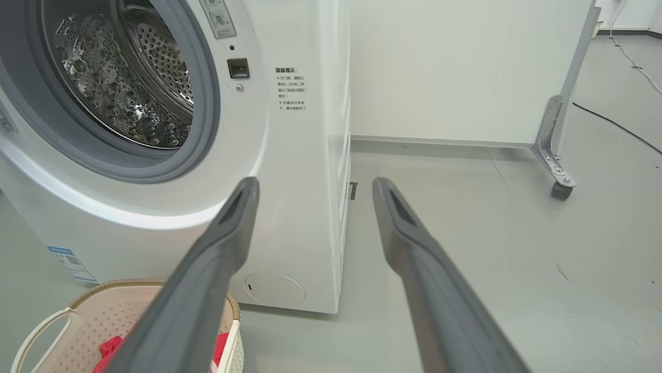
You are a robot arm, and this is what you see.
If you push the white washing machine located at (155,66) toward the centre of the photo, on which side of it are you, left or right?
left
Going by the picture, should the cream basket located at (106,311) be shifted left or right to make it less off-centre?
right
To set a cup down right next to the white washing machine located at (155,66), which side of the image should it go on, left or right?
left
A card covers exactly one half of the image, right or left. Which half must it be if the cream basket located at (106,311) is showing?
right
